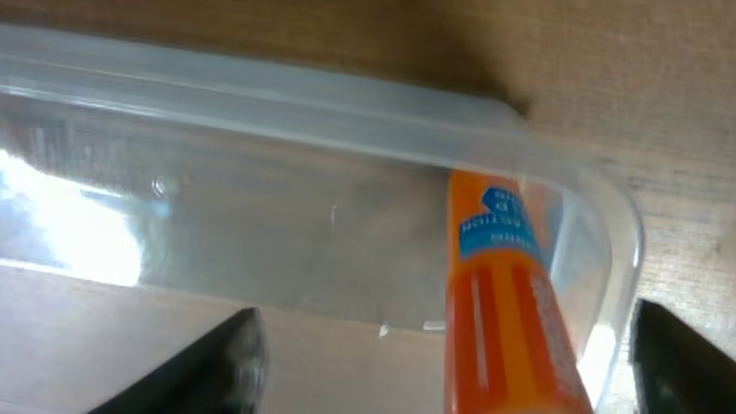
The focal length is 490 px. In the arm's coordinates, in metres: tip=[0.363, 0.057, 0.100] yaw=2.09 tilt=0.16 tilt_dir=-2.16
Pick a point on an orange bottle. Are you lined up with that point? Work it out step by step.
Orange bottle: at (515, 389)
Going straight down, the gripper lands at: (449, 167)
Gap right in the picture ≈ 0.015 m
Gap up in the picture ≈ 0.000 m
Picture right, in the arm's axes = (cos(yaw), sin(yaw)) = (cos(2.09), sin(2.09)) = (-0.496, 0.868)
Picture up, in the arm's axes = (-sin(yaw), cos(yaw)) = (-0.868, -0.496)
Move = gap right × picture right + gap up × picture up = 0.015 × (-0.496, 0.868) + 0.000 × (-0.868, -0.496) = (-0.007, 0.013) m
Target = tip + move = (0.363, 0.057) + (-0.007, 0.013) = (0.356, 0.070) m
Distance to move = √((-0.007)² + 0.013²) = 0.015 m
Lined up (within 0.02 m)? 0.015 < 0.02, so yes
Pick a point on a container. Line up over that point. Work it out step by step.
Container: at (190, 185)
Going straight down, the gripper lands at: (449, 167)
Gap right in the picture ≈ -0.112 m
Gap up in the picture ≈ -0.012 m
Picture right, in the arm's axes = (cos(yaw), sin(yaw)) = (cos(2.09), sin(2.09)) = (-0.496, 0.868)
Picture up, in the arm's axes = (-sin(yaw), cos(yaw)) = (-0.868, -0.496)
Move = gap right × picture right + gap up × picture up = -0.112 × (-0.496, 0.868) + (-0.012) × (-0.868, -0.496) = (0.066, -0.091) m
Target = tip + move = (0.363, 0.057) + (0.066, -0.091) = (0.429, -0.034) m
Distance to move = √(0.066² + (-0.091)²) = 0.112 m
Lined up before the move (within 0.02 m)? 0.112 ≥ 0.02, so no
